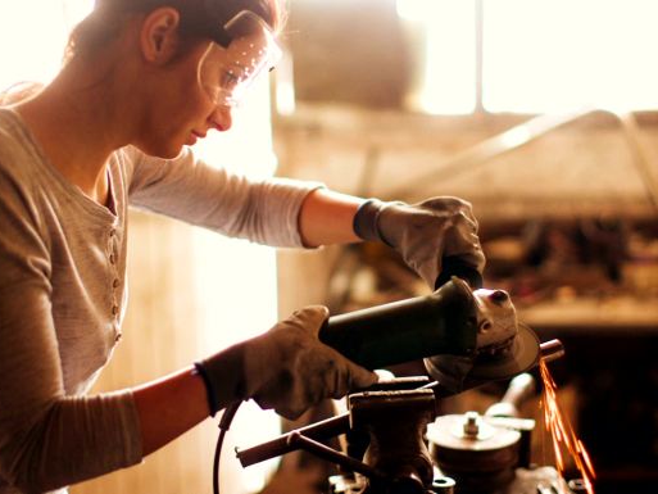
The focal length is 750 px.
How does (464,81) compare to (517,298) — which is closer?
(517,298)

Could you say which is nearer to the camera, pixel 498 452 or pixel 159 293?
pixel 498 452

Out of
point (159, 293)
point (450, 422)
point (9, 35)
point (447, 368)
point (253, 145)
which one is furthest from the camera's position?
point (253, 145)

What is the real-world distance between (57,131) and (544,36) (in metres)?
3.12

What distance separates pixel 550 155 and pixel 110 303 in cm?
299

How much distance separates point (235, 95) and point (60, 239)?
1.00 ft

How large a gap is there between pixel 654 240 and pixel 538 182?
1.97 feet

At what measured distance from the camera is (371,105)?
375cm

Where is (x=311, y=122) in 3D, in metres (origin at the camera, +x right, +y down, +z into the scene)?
(-0.09, -0.61, 3.68)

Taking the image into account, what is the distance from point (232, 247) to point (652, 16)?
7.80 ft

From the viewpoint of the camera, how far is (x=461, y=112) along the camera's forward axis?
3.68 metres

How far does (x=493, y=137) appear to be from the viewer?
3638mm

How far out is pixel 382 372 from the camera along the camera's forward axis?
989mm

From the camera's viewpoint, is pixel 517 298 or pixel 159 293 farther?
pixel 517 298

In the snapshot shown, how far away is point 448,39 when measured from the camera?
368cm

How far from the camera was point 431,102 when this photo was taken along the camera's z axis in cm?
375

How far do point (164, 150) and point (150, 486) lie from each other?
114cm

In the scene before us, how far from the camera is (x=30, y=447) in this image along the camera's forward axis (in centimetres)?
78

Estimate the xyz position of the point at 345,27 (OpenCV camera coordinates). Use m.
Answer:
(0.08, -1.09, 3.71)

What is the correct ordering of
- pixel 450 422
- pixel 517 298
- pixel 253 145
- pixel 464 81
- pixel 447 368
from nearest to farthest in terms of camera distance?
pixel 447 368 → pixel 450 422 → pixel 253 145 → pixel 517 298 → pixel 464 81

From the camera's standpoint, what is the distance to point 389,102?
374 cm

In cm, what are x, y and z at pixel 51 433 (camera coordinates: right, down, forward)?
(-29, 19, 78)

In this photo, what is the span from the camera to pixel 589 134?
3.58 metres
